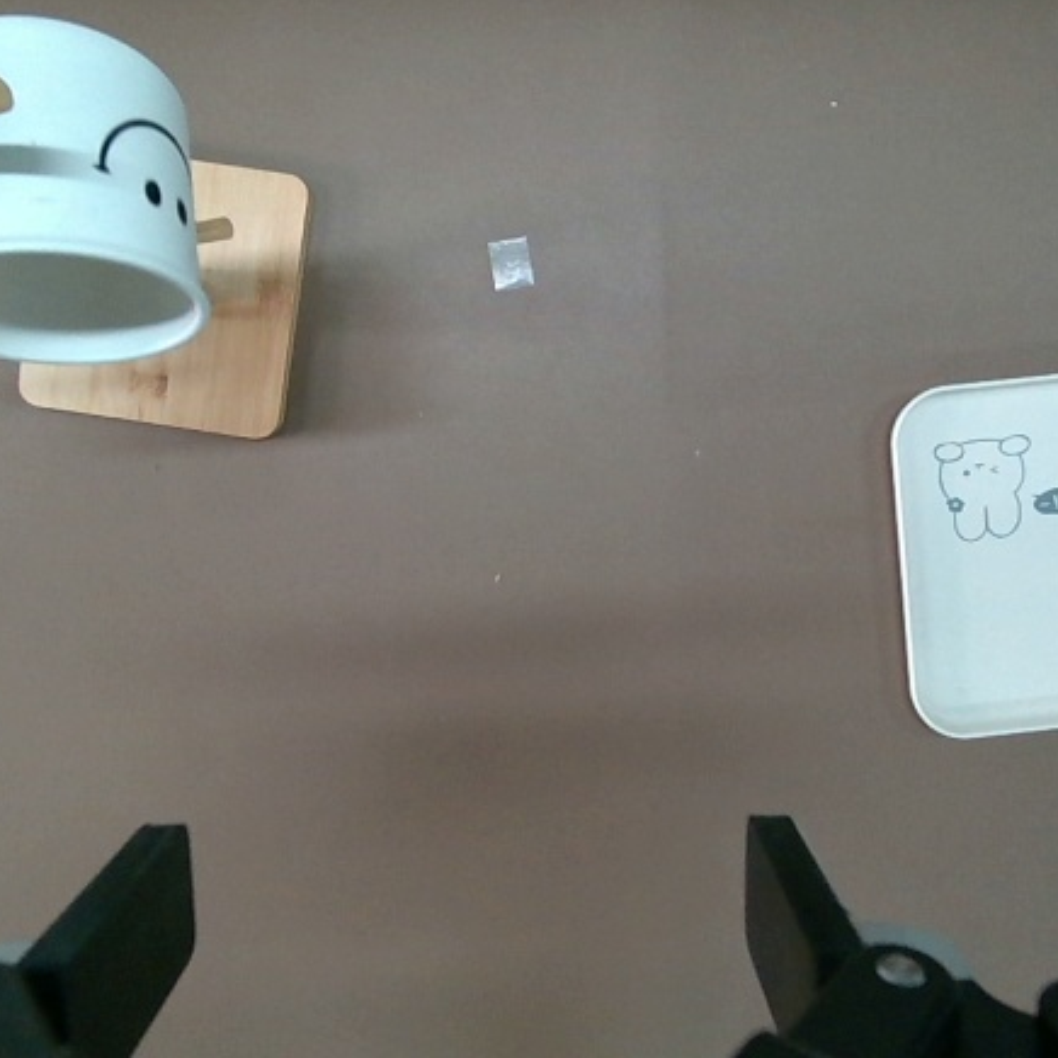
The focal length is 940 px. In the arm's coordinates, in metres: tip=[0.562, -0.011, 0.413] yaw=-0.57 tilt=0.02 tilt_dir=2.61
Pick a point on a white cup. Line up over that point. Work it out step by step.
White cup: pixel (44, 219)
Going straight down, the gripper lands at: (531, 527)
Gap right in the image ≈ -0.126 m
Gap up in the image ≈ 0.130 m
Image right, in the arm's axes = (cos(yaw), sin(yaw)) = (cos(-0.57), sin(-0.57)) = (0.842, -0.540)
Image up, in the arm's axes = (-sin(yaw), cos(yaw)) = (0.540, 0.842)
Move = gap right × image right + gap up × image up = -0.126 × (0.842, -0.540) + 0.130 × (0.540, 0.842) = (-0.036, 0.177) m
Target = tip + move = (0.562, -0.011) + (-0.036, 0.177) = (0.526, 0.166) m
Length of the move = √((-0.036)² + 0.177²) = 0.181 m
Already lined up (within 0.02 m)? 0.181 ≥ 0.02, so no
